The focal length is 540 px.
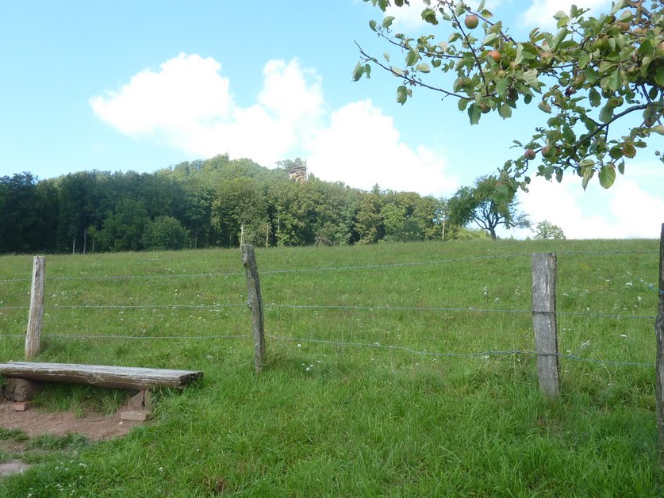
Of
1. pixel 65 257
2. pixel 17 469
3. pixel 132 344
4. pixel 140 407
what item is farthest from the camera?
pixel 65 257

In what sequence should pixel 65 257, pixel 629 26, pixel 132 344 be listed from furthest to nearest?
pixel 65 257 > pixel 132 344 > pixel 629 26

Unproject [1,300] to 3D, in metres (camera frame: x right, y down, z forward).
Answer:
(-8.42, 1.30, 13.51)

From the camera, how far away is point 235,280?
15.6 meters

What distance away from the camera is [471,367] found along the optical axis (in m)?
6.03

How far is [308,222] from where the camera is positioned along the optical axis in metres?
78.5

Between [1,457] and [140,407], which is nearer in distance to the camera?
[1,457]

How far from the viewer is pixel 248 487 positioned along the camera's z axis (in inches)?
169

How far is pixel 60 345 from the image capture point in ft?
28.1

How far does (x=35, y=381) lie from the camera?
22.9 ft

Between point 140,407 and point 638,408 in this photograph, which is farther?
point 140,407

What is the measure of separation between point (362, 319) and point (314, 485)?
5.50 m

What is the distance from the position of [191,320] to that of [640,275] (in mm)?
10255

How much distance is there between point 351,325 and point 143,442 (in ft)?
14.5

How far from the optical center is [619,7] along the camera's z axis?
8.32ft

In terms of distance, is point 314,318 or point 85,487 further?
point 314,318

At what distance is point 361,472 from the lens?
13.9ft

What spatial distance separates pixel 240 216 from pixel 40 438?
70.6 m

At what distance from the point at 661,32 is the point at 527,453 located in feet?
9.85

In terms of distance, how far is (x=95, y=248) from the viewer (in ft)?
213

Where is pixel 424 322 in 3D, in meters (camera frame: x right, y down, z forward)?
(1.53, 1.22, 9.08)

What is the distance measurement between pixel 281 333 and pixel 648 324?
5.43 meters

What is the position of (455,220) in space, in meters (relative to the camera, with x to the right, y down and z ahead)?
(15.37, -3.63, 67.70)
